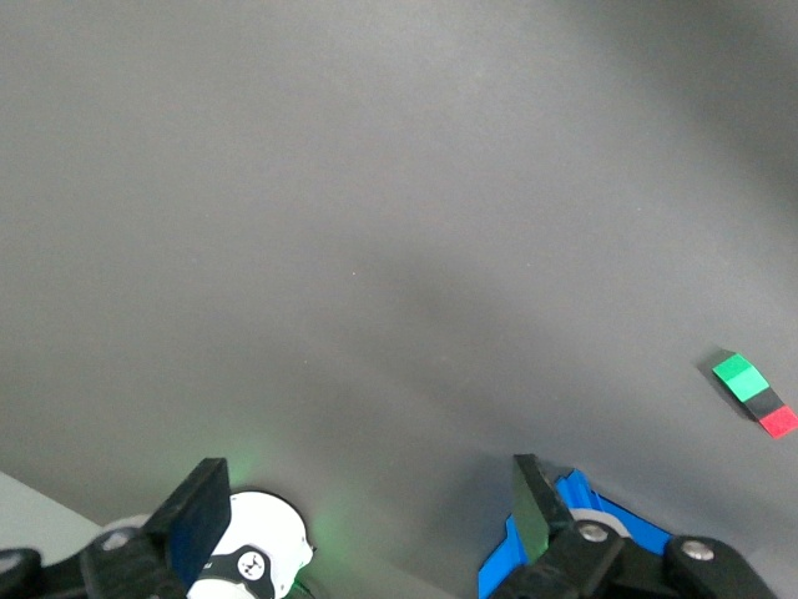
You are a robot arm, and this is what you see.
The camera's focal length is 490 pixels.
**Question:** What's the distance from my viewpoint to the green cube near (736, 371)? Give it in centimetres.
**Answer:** 59.4 cm

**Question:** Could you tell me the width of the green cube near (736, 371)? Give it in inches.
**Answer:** 1.5 in

